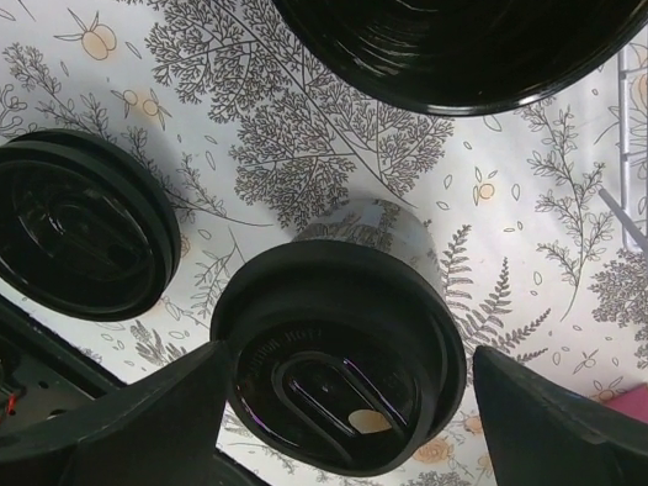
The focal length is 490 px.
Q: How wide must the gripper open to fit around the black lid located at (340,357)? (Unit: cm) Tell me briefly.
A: Side to side, the width of the black lid located at (340,357) is about 8.5 centimetres.
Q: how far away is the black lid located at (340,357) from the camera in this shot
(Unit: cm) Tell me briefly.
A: The z-distance from the camera to the black lid located at (340,357) is 14.4 centimetres.
